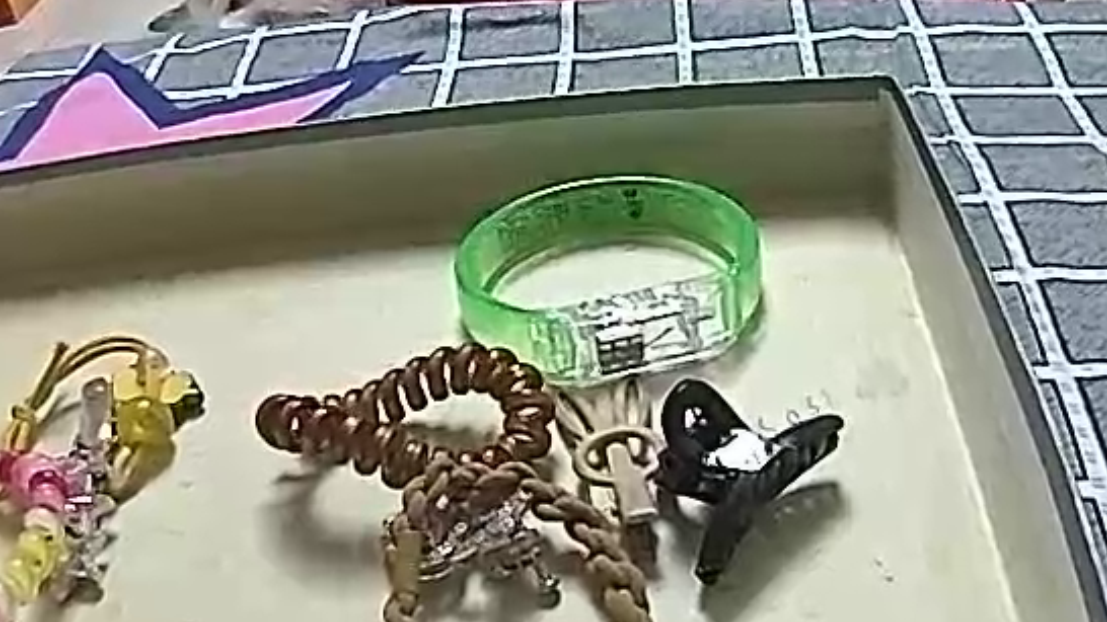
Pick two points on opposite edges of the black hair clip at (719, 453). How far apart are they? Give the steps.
Physical size ≈ 2.8 cm
Edges: (663, 403), (773, 502)
Apparent size = √((773 − 663)² + (502 − 403)²) = 148 px
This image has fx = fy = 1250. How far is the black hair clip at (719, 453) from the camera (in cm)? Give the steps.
Distance from the camera = focal length × physical size ÷ apparent size = 1250 × 2.8 ÷ 148 = 23.6 cm
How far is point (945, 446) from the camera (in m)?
0.25
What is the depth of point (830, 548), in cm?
23.4
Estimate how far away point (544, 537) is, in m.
0.24
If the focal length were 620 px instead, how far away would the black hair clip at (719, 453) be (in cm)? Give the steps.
Distance from the camera = focal length × physical size ÷ apparent size = 620 × 2.8 ÷ 148 = 11.7 cm
